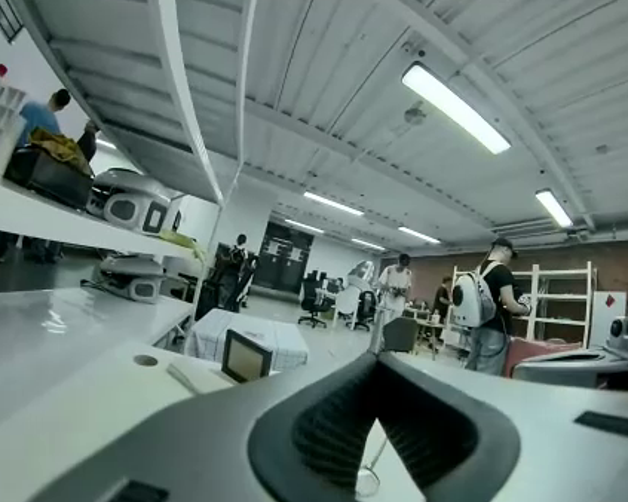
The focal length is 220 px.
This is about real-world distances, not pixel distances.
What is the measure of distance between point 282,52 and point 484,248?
4915mm

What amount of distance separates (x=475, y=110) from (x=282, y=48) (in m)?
1.807

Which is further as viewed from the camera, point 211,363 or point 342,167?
point 342,167

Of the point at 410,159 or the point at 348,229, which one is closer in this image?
the point at 410,159

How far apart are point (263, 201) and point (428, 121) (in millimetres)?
4028

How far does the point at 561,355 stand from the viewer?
13.1 cm

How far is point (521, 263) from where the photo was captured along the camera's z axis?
3385mm

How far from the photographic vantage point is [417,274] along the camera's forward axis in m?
5.069

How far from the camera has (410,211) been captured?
434.5cm

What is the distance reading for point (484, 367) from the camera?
1285 millimetres

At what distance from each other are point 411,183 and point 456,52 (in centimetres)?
221.3

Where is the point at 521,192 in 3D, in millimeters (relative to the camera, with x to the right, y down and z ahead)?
(3050, -876, 2350)

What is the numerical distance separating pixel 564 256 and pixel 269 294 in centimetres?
636.2

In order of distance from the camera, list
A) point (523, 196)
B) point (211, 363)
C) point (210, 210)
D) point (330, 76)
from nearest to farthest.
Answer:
point (211, 363), point (330, 76), point (523, 196), point (210, 210)

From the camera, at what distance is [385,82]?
1699mm

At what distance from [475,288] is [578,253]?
3.733 meters

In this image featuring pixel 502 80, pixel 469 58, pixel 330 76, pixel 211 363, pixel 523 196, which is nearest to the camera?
pixel 211 363

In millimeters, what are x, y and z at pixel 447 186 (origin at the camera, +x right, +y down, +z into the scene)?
(2069, -1033, 3014)

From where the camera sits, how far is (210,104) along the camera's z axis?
1.204m

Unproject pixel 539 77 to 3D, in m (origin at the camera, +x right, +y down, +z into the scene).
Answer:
(1.691, -1.410, 0.891)

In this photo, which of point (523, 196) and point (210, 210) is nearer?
point (523, 196)

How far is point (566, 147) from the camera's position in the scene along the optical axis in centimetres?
127.8

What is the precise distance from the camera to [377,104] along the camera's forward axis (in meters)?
2.012
